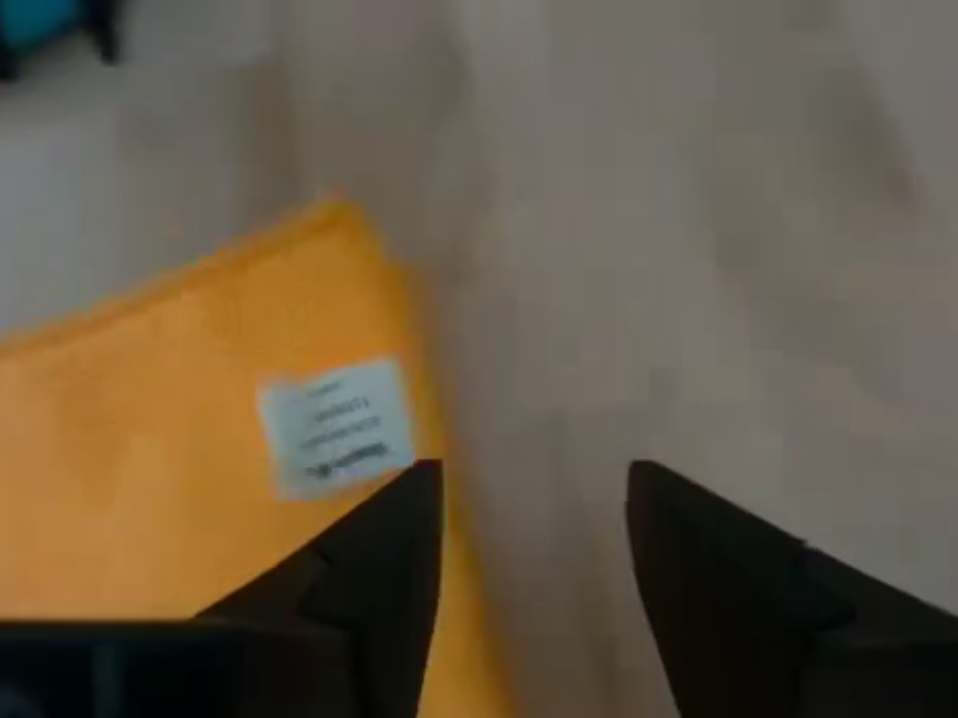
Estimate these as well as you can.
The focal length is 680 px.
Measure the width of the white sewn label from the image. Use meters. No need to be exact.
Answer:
0.03m
